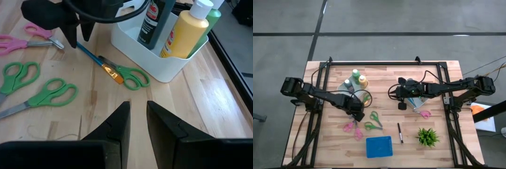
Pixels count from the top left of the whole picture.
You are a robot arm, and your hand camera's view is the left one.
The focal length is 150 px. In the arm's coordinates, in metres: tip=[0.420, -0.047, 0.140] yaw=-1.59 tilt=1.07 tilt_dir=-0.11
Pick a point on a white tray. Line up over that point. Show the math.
White tray: at (156, 66)
Spot straight below the gripper: (115, 162)
Gap right in the picture ≈ 0.069 m
Gap up in the picture ≈ 0.173 m
Picture right, in the arm's axes = (cos(yaw), sin(yaw)) = (cos(-1.59), sin(-1.59)) = (-0.019, -1.000)
Picture up, in the arm's axes = (-sin(yaw), cos(yaw)) = (1.000, -0.019)
Move = gap right * picture right + gap up * picture up = 0.069 * (-0.019, -1.000) + 0.173 * (1.000, -0.019) = (0.172, -0.072) m
Goal = tip + move = (0.420, -0.047) + (0.172, -0.072) = (0.592, -0.119) m
Distance to move = sqrt(0.172^2 + (-0.072)^2) = 0.186 m
Lined up before moving (within 0.02 m)? 0.186 >= 0.02, so no
